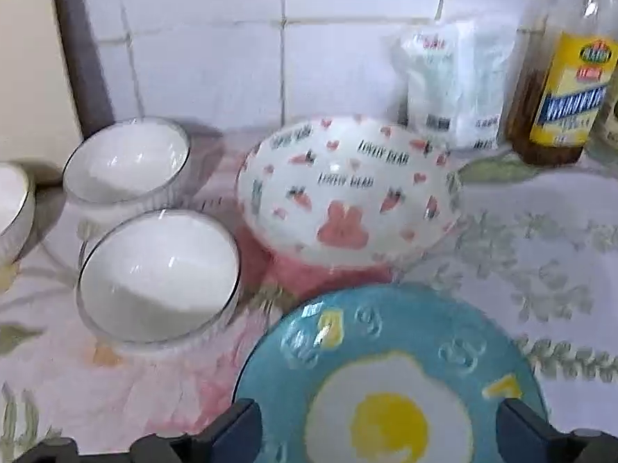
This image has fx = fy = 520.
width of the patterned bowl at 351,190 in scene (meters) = 0.197
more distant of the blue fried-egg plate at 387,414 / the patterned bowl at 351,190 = patterned bowl
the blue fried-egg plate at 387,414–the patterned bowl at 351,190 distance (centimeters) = 22.9
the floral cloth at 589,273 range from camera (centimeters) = 45.2
